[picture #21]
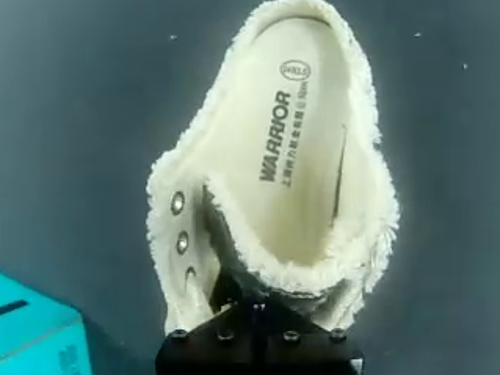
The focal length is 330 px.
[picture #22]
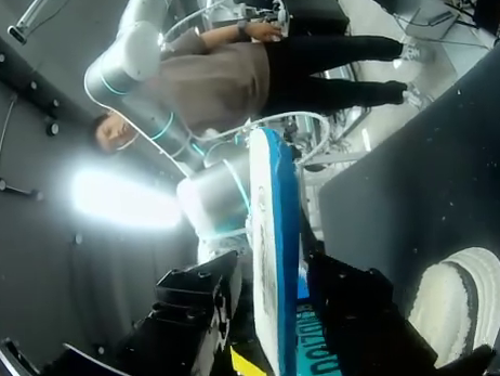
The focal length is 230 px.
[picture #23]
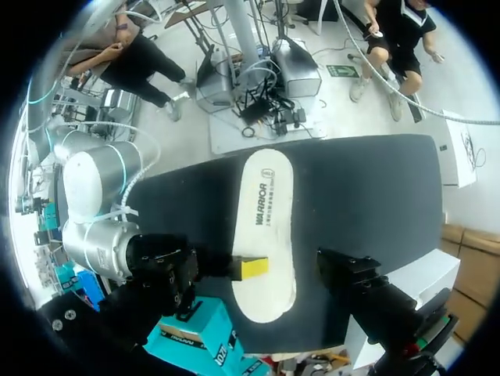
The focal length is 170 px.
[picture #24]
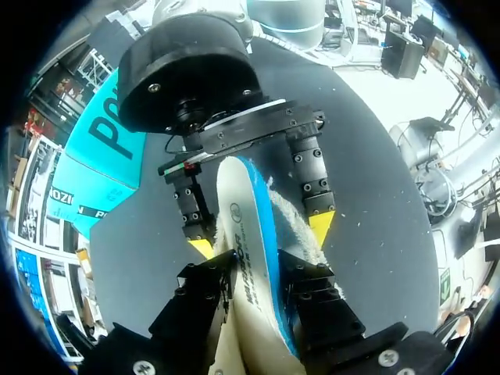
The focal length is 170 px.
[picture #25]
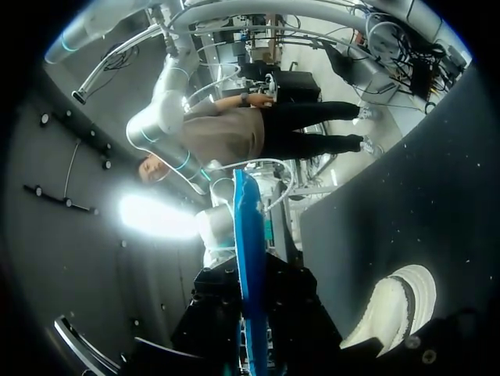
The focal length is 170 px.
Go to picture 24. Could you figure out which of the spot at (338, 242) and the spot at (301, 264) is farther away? My answer is the spot at (338, 242).
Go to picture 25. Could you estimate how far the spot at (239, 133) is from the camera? Maybe 0.869 m.
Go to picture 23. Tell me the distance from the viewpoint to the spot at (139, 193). Roughly 0.494 m from the viewpoint.
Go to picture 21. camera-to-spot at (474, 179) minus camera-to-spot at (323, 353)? 0.106 m more distance.
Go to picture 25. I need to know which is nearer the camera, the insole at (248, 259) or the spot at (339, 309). The insole at (248, 259) is nearer the lens.
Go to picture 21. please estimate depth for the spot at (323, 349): That's 0.085 m.
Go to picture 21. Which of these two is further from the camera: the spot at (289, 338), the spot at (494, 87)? Looks like the spot at (494, 87).
